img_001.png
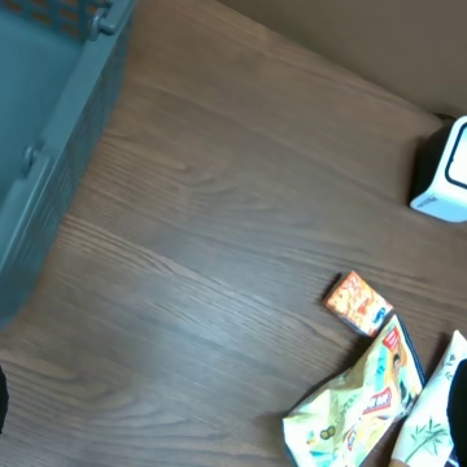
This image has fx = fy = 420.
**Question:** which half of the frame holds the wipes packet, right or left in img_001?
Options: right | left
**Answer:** right

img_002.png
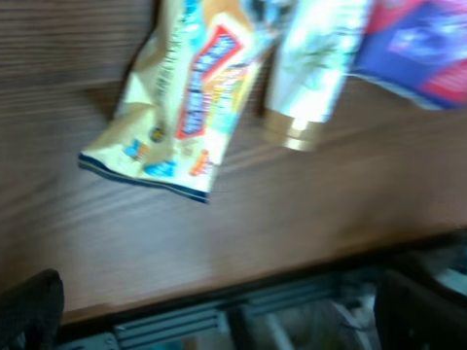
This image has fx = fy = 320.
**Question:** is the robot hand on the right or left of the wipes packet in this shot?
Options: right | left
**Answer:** right

